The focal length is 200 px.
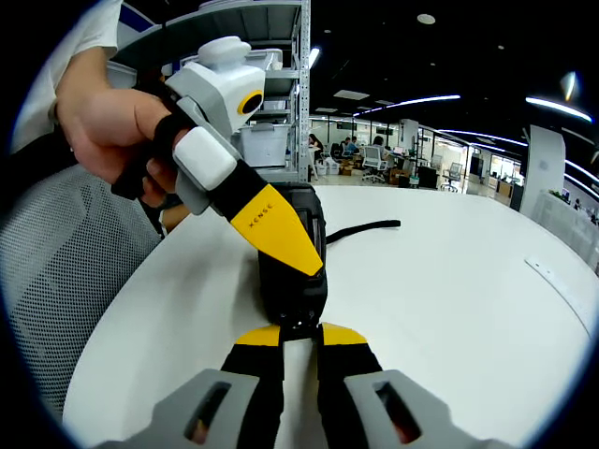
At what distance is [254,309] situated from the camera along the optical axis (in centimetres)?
14.2

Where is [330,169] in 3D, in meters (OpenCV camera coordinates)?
(0.701, -1.541, 4.794)

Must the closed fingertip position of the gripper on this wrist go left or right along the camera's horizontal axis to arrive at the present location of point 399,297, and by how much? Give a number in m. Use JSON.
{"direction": "right", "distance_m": 0.079}

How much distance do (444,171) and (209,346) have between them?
6.09 m

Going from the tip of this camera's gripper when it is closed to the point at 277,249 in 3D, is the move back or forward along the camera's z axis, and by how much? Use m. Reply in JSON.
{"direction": "back", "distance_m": 0.018}

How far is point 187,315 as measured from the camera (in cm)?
12.7

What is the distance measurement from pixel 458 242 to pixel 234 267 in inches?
12.29

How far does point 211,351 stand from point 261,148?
43.91 inches

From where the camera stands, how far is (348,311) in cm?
14.0

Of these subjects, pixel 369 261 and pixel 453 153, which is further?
pixel 453 153

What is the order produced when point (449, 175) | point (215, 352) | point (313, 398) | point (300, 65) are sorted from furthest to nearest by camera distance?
point (449, 175) → point (300, 65) → point (215, 352) → point (313, 398)

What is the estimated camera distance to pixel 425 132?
15.987 ft

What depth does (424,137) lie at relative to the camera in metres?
4.90

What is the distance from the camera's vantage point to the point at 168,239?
24.1 cm

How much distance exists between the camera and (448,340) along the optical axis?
99mm

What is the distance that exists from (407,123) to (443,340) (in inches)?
261.60

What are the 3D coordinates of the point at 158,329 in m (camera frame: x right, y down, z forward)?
(-0.111, 0.076, 0.108)

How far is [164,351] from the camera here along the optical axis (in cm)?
9.2

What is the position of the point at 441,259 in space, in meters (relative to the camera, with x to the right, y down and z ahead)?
(0.170, 0.035, 0.199)

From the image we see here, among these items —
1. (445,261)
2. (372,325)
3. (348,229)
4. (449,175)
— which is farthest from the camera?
(449,175)

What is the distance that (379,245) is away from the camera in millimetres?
233

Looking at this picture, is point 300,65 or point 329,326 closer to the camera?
point 329,326

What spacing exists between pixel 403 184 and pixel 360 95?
277.0 cm

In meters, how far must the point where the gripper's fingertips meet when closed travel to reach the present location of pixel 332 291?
0.04

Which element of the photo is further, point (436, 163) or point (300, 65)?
point (436, 163)

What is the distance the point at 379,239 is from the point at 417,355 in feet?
0.56

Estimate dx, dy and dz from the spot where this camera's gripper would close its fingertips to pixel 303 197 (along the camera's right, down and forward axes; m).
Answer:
(-0.004, -0.083, 0.001)
